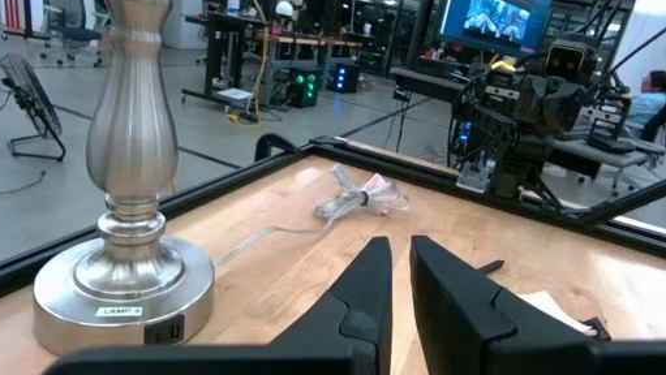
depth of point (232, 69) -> 4.675 meters
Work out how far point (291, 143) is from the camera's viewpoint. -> 0.759 meters
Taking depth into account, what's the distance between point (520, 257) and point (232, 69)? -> 4.551 meters
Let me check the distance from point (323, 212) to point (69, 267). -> 0.297 meters
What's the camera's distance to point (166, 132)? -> 0.303 meters
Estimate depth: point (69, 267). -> 0.330 meters
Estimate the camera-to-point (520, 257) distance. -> 0.558 meters
